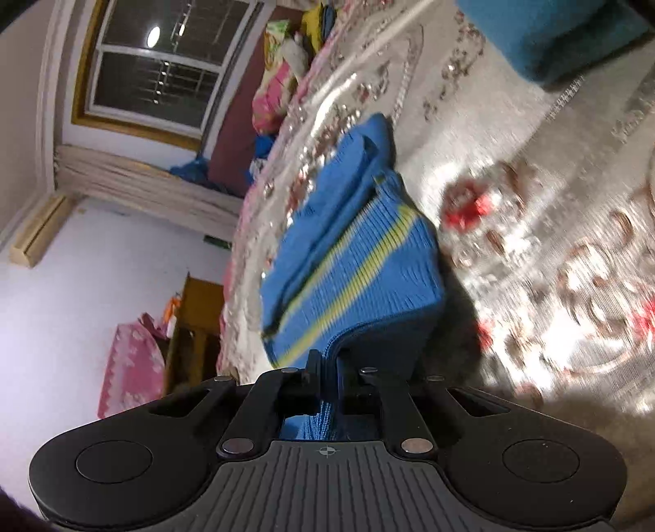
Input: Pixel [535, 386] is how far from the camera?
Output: 12.3 cm
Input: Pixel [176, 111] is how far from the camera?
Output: 213.9 cm
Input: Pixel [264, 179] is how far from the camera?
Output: 110.8 cm
